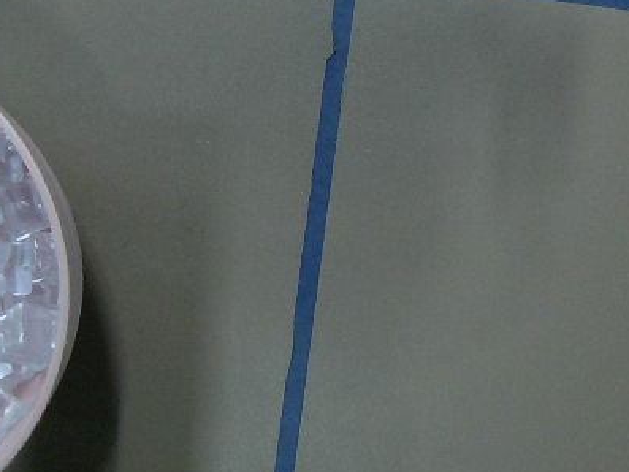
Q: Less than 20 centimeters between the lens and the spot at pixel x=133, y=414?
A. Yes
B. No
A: B.
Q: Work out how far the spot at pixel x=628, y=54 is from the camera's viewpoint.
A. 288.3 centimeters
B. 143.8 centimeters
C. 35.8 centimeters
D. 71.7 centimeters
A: C.
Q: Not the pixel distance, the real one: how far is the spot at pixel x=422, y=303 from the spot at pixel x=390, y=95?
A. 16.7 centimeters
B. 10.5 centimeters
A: B.
